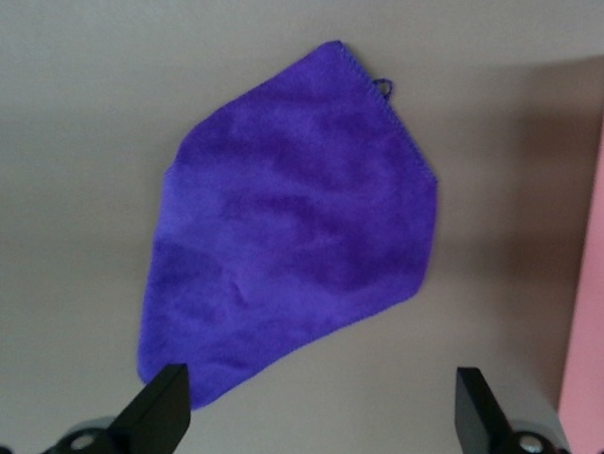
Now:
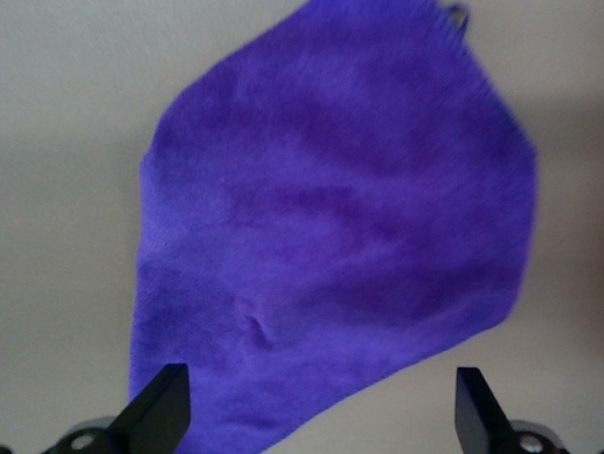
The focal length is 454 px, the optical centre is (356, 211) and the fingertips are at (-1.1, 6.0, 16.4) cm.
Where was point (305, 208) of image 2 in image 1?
[275, 209]
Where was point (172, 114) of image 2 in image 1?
[188, 141]
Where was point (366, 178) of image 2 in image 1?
[318, 191]
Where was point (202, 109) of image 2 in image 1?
[209, 140]
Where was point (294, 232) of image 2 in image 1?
[266, 224]
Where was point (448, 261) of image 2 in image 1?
[373, 251]
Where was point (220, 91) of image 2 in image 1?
[221, 129]
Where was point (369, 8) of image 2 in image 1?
[324, 79]
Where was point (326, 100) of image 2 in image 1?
[292, 137]
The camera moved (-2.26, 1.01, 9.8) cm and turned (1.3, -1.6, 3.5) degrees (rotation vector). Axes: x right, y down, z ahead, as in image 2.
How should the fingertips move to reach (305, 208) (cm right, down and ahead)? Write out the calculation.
In image 1: (275, 209)
Lens distortion: small
With the camera's turn undone = (275, 209) rotated by (-1.3, 1.6, -3.5) degrees = (288, 224)
Shift in x = 288 - 305 = -17 px
Pixels from centre = 288 - 356 = -68 px
Depth = (focal length × move right - pixels from centre × move ahead) / shift = (454 × (-2.26) - (-68) × 9.8) / (-17) = (-1026.04 - (-666.4)) / (-17) = -359.64 / (-17) = 21.2 cm
Right of the camera = (x - centre x) × depth / focal length = (305 - 356) × 21.2 / 454 = -2.4 cm
Down from the camera = (y - centre y) × depth / focal length = (208 - 211) × 21.2 / 454 = -0.1 cm
From the fingertips = (right, down, depth) - fingertips = (-2.4, -0.1, 21.2) - (-1.1, 6.0, 16.4) = (-1.3, -6.1, 4.8) cm
Between the fingers? no
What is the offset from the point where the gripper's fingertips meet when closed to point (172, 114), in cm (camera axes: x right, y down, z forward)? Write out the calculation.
In image 1: (188, 141)
Lens distortion: small
With the camera's turn undone = (188, 141) rotated by (-1.3, 1.6, -3.5) degrees = (199, 162)
Shift in y = 162 - 114 = 48 px
Pixels from centre = 162 - 211 = -49 px
Depth = (focal length × move down - pixels from centre × move ahead) / shift = (454 × 1.01 - (-49) × 9.8) / 48 = (458.54 - (-480.2)) / 48 = 938.74 / 48 = 19.6 cm
Right of the camera = (x - centre x) × depth / focal length = (172 - 356) × 19.6 / 454 = -7.9 cm
Down from the camera = (y - centre y) × depth / focal length = (114 - 211) × 19.6 / 454 = -4.2 cm
From the fingertips = (right, down, depth) - fingertips = (-7.9, -4.2, 19.6) - (-1.1, 6.0, 16.4) = (-6.8, -10.2, 3.2) cm
Between the fingers? no
